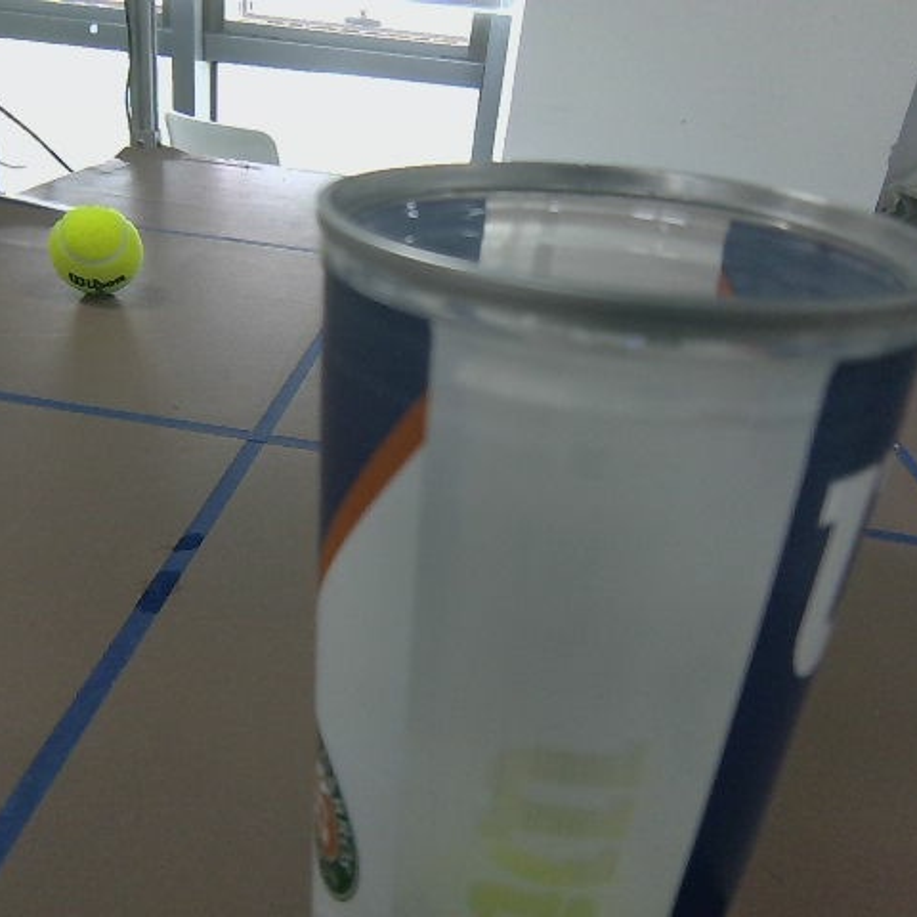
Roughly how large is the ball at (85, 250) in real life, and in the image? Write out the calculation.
True size ≈ 6.8 cm
Opposite edges: (48, 250), (142, 250)
Size in the image = 142 − 48 = 94 px
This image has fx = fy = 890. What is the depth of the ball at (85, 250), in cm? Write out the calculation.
Depth = focal length × true size / size in the image = 890 × 6.8 / 94 = 64.4 cm
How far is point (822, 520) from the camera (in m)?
0.142
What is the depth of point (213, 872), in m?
0.264
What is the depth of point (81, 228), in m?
0.659
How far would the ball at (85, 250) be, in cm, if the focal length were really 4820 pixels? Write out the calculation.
Depth = focal length × true size / size in the image = 4820 × 6.8 / 94 = 348.7 cm
